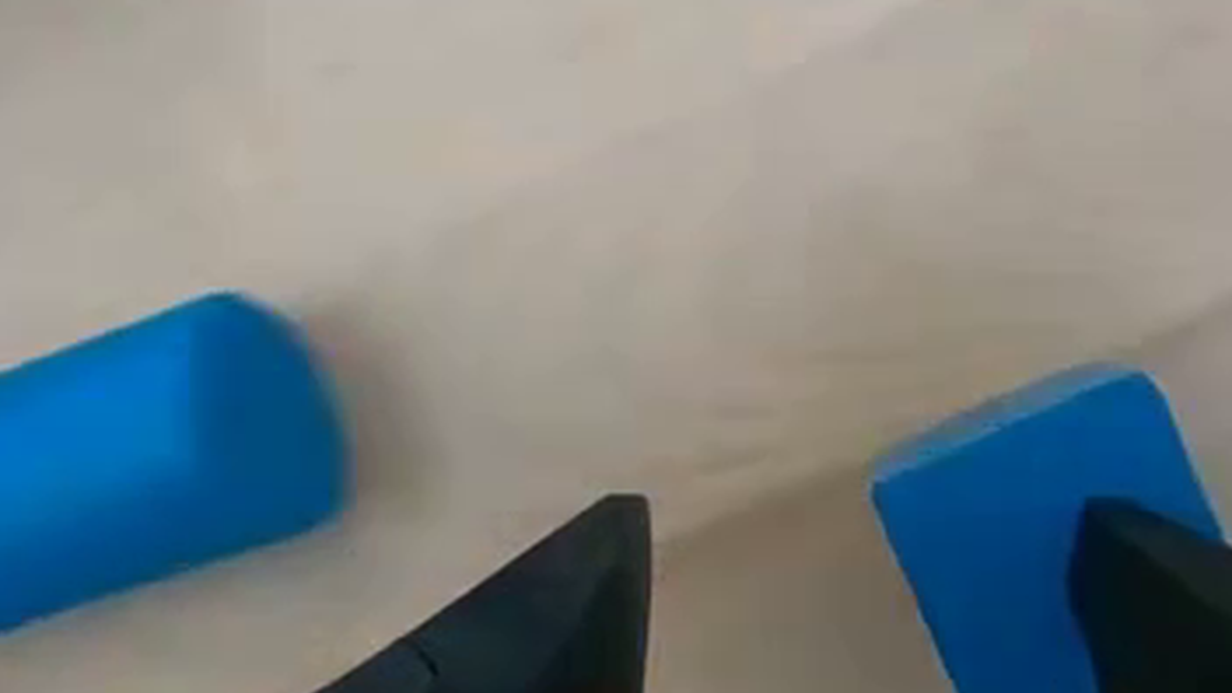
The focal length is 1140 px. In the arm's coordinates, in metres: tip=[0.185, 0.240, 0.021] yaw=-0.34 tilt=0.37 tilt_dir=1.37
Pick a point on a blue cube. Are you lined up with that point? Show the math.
Blue cube: pixel (1037, 551)
Going straight down, the gripper lands at: (856, 533)
Offset right in the picture ~ 0.016 m
Offset up in the picture ~ 0.002 m
Picture right, in the arm's axes = (cos(yaw), sin(yaw)) = (cos(-0.34), sin(-0.34)) = (0.943, -0.333)
Picture up, in the arm's axes = (-sin(yaw), cos(yaw)) = (0.333, 0.943)
Move = offset right * picture right + offset up * picture up = 0.016 * (0.943, -0.333) + 0.002 * (0.333, 0.943) = (0.016, -0.003) m
New position = tip + move = (0.185, 0.240) + (0.016, -0.003) = (0.201, 0.237) m
Distance to move = sqrt(0.016**2 + (-0.003)**2) = 0.016 m
Lined up (within 0.02 m)? 0.016 < 0.02, so yes
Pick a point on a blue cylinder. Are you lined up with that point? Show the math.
Blue cylinder: pixel (19, 495)
Going straight down, the gripper lands at: (856, 533)
Offset right in the picture ~ -0.088 m
Offset up in the picture ~ 0.006 m
Picture right, in the arm's axes = (cos(yaw), sin(yaw)) = (cos(-0.34), sin(-0.34)) = (0.943, -0.333)
Picture up, in the arm's axes = (-sin(yaw), cos(yaw)) = (0.333, 0.943)
Move = offset right * picture right + offset up * picture up = -0.088 * (0.943, -0.333) + 0.006 * (0.333, 0.943) = (-0.081, 0.035) m
New position = tip + move = (0.185, 0.240) + (-0.081, 0.035) = (0.104, 0.275) m
Distance to move = sqrt((-0.081)**2 + 0.035**2) = 0.088 m
Lined up (within 0.02 m)? 0.088 >= 0.02, so no
